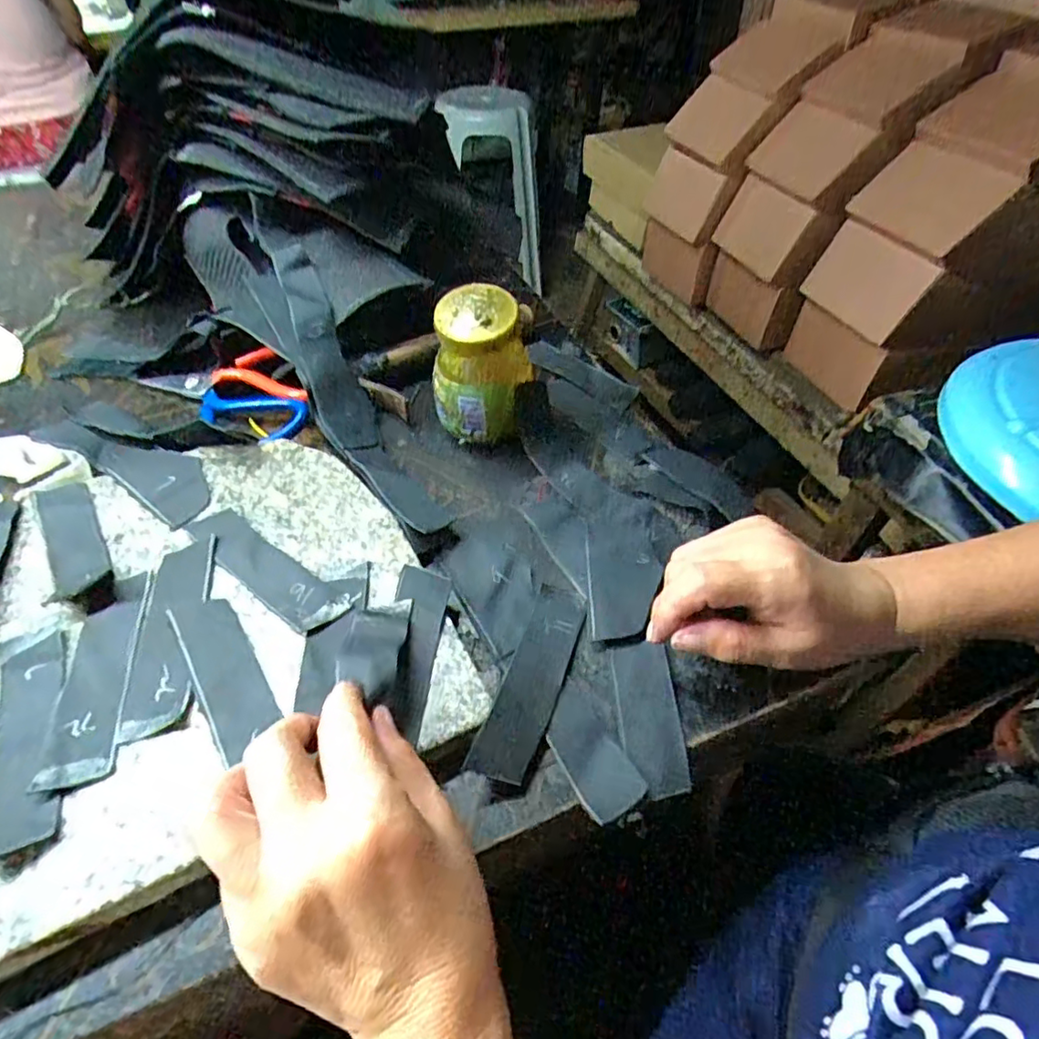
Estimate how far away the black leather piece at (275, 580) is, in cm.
35.6
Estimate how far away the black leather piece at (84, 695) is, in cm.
31.1
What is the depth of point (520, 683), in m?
0.320
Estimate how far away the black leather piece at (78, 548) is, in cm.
37.2
